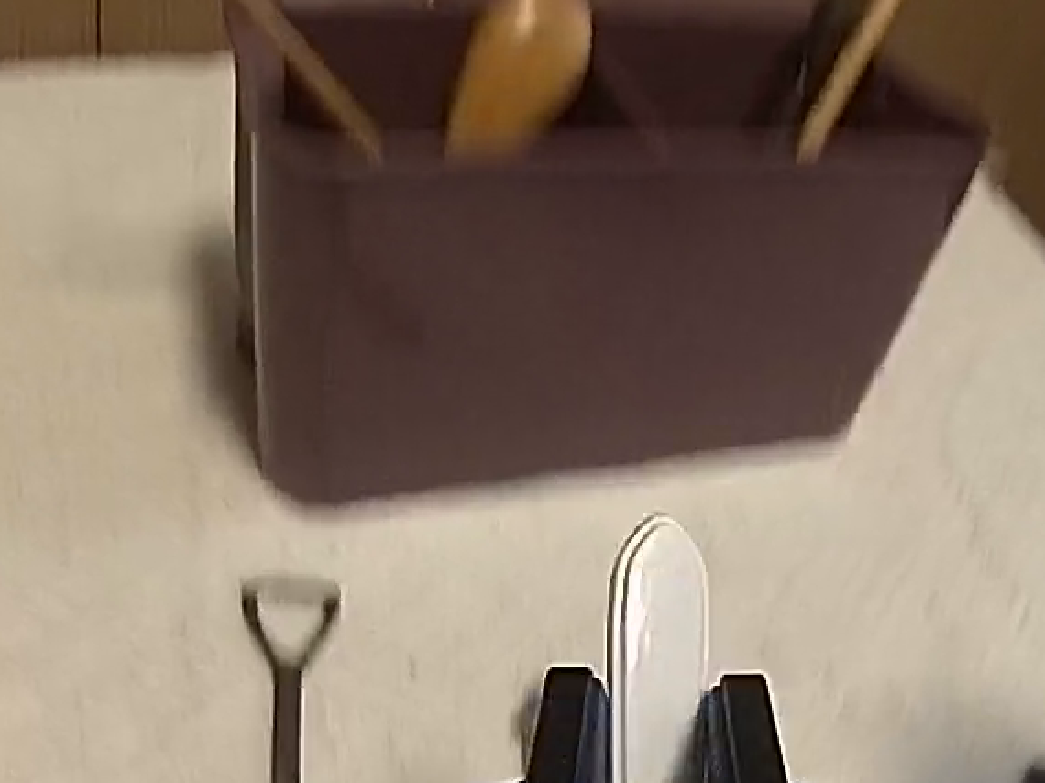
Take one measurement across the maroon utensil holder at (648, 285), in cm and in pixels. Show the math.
Real span ≈ 12.4 cm
Edges: (604, 6), (619, 464)
Span in the image = √((619 - 604)² + (464 - 6)²) = 458 px
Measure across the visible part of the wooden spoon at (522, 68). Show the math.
Real span ≈ 3.0 cm
Edges: (468, 51), (579, 87)
Span in the image = √((579 - 468)² + (87 - 51)²) = 117 px
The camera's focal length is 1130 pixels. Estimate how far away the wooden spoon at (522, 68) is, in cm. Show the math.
Distance = focal length × real span / span in the image = 1130 × 3.0 / 117 = 29.0 cm
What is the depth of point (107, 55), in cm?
41.1
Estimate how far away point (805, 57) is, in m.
0.321
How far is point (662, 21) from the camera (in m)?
0.298
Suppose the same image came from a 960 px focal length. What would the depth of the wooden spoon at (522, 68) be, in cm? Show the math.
Distance = focal length × real span / span in the image = 960 × 3.0 / 117 = 24.6 cm
